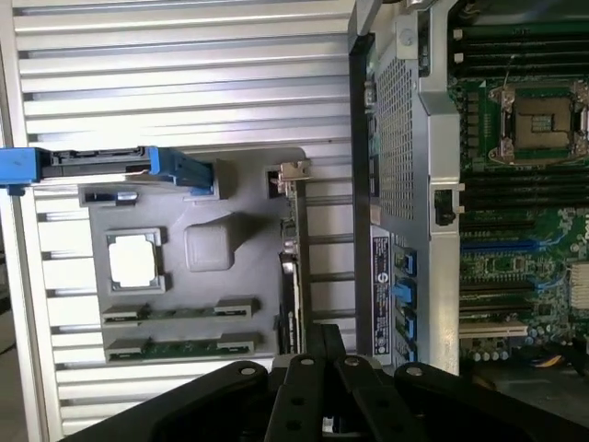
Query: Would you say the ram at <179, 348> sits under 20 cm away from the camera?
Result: No.
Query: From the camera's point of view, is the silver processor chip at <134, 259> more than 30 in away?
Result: No.
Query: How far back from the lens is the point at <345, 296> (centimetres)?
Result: 37.3
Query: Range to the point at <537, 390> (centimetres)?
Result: 31.7
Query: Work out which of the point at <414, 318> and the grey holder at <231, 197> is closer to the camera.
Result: point at <414, 318>
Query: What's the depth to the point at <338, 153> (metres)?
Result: 0.362
